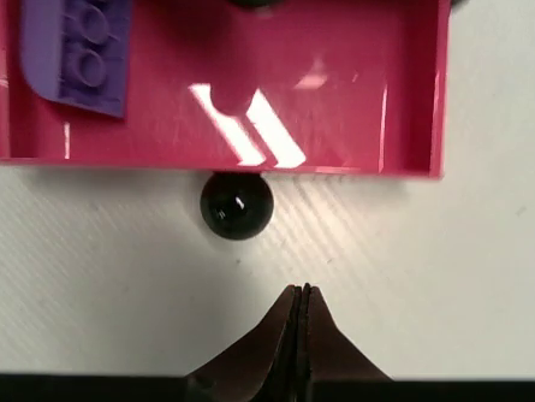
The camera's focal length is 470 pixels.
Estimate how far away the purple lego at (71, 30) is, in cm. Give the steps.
Real size ≈ 3.8 cm
Edges: (22, 29), (128, 33)
Size in pixels = sqrt((128 - 22)^2 + (33 - 29)^2) = 106 px
Distance from the camera = focal length * real size / size in pixels = 470 * 3.8 / 106 = 16.8 cm
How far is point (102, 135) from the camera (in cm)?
19.9
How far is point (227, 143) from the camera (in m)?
0.211
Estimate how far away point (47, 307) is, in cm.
21.6
